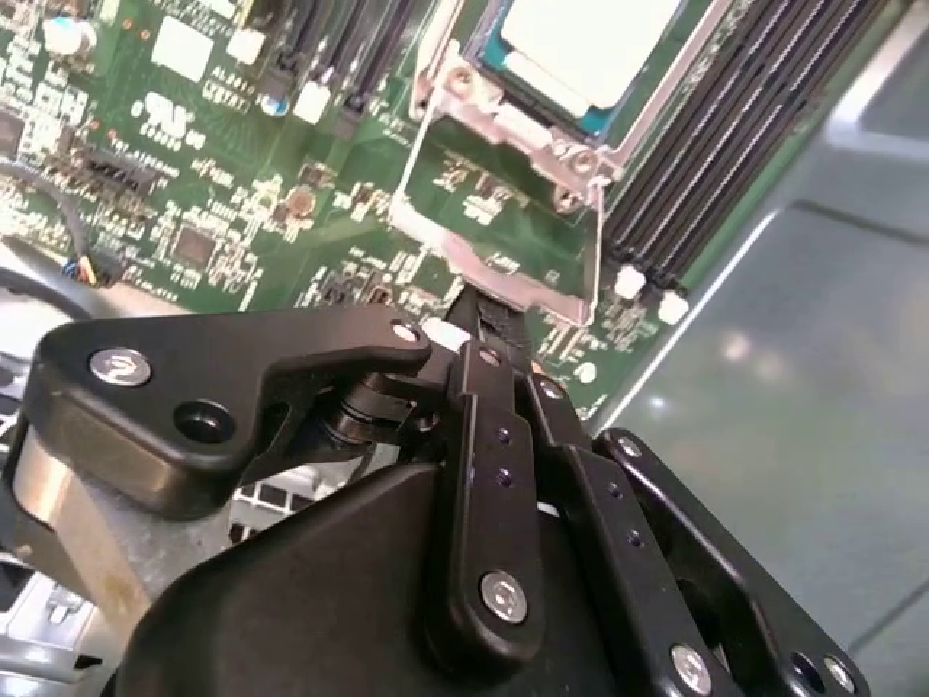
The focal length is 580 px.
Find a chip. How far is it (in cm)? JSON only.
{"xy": [195, 247], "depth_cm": 18.4}
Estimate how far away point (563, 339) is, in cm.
21.9
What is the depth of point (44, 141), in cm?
16.5
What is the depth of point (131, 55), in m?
0.159
